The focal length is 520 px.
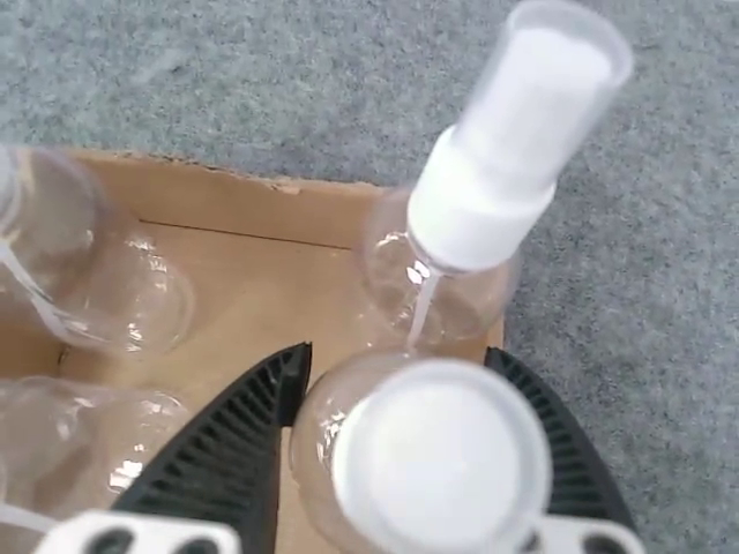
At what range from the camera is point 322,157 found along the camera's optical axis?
27.5cm

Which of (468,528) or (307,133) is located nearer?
(468,528)

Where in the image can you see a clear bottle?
(348, 433)

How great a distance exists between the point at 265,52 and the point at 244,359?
172 mm

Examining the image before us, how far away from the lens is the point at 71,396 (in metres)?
0.211

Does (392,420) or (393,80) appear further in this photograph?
(393,80)

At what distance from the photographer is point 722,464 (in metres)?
0.229

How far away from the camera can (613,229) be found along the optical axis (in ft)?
0.872

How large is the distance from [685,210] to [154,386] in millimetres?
273

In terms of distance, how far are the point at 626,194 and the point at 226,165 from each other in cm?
20.8

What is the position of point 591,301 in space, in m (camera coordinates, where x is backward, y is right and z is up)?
(-0.253, 0.103, -0.011)

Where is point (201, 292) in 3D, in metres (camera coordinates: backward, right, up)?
(-0.241, -0.083, -0.007)

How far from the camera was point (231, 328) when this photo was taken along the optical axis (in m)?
0.237

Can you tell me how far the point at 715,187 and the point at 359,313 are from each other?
0.202m

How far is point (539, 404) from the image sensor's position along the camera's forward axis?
109 millimetres

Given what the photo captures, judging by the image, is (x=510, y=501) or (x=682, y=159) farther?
(x=682, y=159)

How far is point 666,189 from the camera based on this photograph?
0.904ft

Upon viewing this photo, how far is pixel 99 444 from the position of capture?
0.209m
